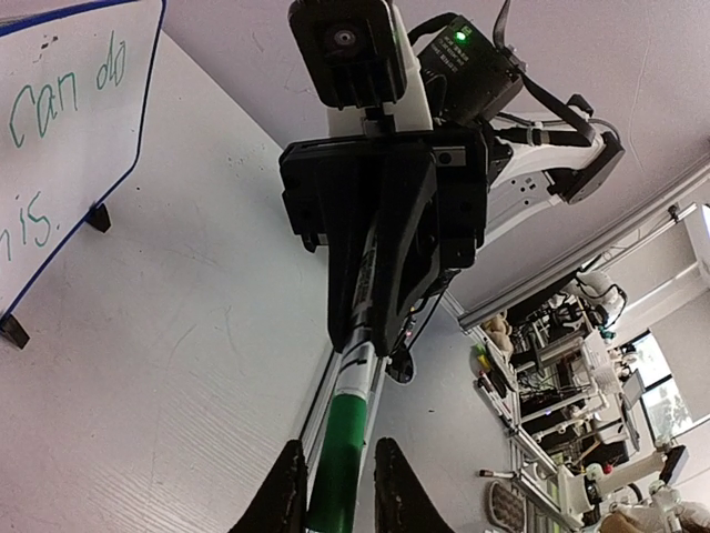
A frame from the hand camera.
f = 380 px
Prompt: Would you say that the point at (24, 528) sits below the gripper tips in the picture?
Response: Yes.

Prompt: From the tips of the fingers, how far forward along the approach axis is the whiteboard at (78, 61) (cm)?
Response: ~17.8 cm.

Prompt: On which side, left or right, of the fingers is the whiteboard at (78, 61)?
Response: Left.

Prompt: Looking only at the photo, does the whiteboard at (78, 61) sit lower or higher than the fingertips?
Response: Higher.

